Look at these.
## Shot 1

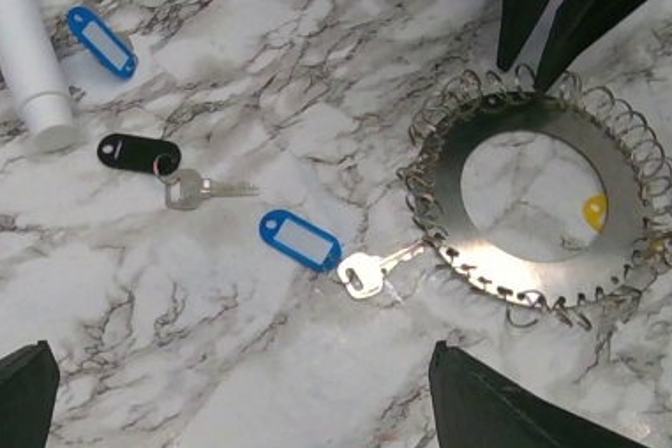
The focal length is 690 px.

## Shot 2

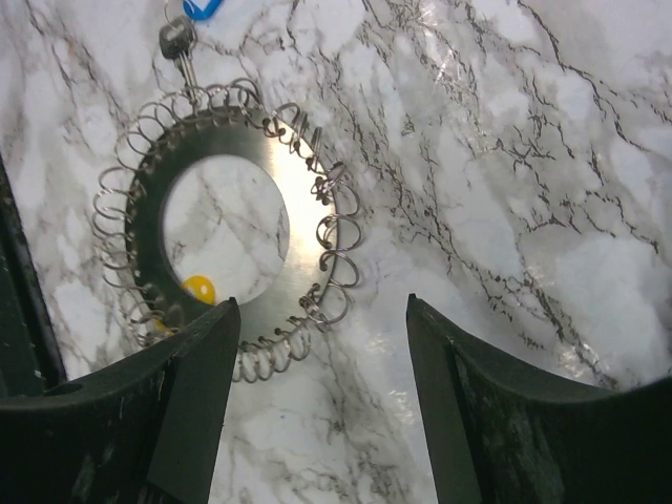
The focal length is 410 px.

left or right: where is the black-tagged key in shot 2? left
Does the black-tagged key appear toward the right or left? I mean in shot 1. left
